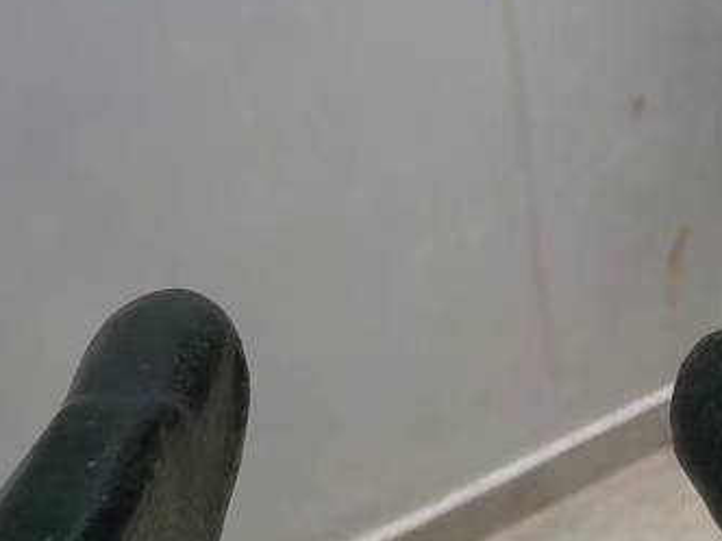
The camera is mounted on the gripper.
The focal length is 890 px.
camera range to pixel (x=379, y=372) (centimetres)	84.2
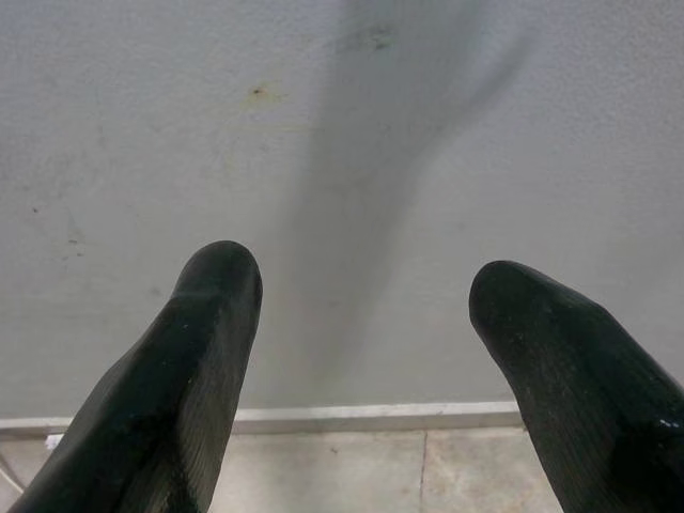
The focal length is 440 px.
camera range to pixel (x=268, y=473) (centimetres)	71.7
